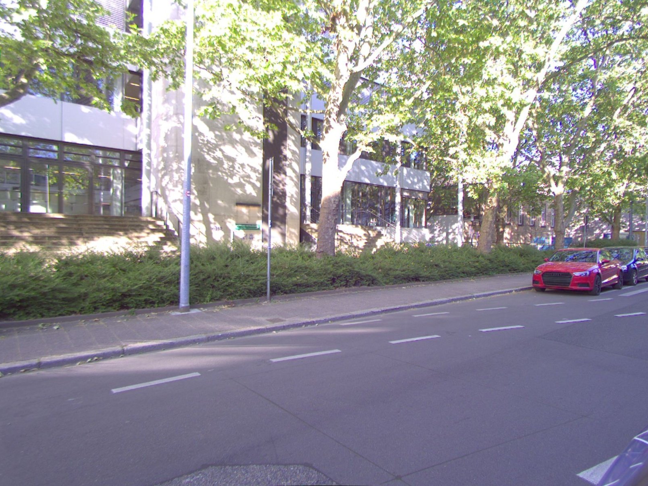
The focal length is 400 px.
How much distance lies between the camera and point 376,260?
43.4 ft

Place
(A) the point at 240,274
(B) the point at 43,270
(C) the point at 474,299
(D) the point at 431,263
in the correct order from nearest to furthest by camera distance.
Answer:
(B) the point at 43,270 < (A) the point at 240,274 < (C) the point at 474,299 < (D) the point at 431,263

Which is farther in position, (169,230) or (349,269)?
(169,230)

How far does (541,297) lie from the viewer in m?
11.1

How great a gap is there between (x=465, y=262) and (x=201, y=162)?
1131 cm

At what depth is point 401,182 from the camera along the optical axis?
32.2 meters

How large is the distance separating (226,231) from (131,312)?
10074mm

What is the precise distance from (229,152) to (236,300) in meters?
10.1

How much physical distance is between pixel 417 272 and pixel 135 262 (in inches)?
332

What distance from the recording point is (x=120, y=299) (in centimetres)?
760

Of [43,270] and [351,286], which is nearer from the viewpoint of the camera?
[43,270]

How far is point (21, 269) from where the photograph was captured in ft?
23.0

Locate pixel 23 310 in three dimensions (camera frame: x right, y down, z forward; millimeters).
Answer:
(-4959, 1078, 6656)

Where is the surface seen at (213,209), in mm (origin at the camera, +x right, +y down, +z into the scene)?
(-4686, -1390, 17029)

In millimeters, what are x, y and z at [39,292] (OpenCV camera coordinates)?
(-4812, 797, 6808)

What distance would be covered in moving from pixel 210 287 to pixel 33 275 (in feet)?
10.5

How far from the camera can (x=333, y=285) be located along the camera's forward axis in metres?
10.8

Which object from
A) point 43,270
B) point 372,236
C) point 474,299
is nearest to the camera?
point 43,270

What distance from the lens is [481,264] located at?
15599 mm

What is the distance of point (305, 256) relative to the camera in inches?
460

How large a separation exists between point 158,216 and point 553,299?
14253 millimetres

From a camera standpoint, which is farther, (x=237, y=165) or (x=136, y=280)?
(x=237, y=165)

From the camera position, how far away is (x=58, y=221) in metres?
13.6
